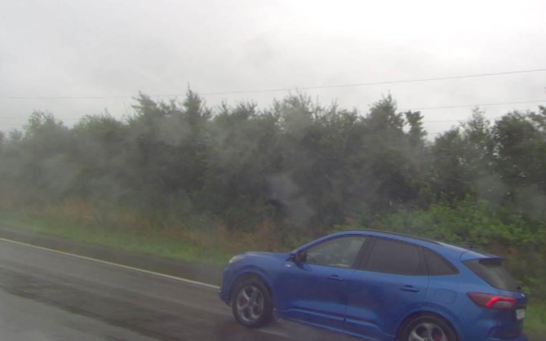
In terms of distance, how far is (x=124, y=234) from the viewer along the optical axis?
24.3m

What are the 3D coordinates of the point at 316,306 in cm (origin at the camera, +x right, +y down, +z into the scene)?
(59, 177, 724)

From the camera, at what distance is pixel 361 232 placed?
752 inches

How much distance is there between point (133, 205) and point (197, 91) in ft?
20.9

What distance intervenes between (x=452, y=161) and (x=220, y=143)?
10.3 metres

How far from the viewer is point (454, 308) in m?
6.09

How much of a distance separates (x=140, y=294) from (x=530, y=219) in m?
14.1

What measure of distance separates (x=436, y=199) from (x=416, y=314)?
1505cm

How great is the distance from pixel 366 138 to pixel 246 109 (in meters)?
7.86

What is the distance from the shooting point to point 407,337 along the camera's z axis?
6346 mm

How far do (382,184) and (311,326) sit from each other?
620 inches

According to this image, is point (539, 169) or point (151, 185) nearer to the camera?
point (539, 169)

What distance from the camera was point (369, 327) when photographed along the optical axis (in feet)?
22.0

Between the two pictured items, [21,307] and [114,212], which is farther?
[114,212]

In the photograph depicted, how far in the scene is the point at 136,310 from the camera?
7.92 m

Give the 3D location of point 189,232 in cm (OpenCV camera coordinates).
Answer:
(-349, 254, 2325)

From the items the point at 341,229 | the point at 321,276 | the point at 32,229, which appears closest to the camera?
the point at 321,276

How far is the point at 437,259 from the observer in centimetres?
648

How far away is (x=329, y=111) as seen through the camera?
2407 centimetres

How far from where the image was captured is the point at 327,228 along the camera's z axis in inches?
820

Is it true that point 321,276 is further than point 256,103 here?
No

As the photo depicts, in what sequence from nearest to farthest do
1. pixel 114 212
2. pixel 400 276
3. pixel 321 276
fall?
1. pixel 400 276
2. pixel 321 276
3. pixel 114 212

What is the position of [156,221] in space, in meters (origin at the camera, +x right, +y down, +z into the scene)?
(-5.13, 2.21, 24.74)
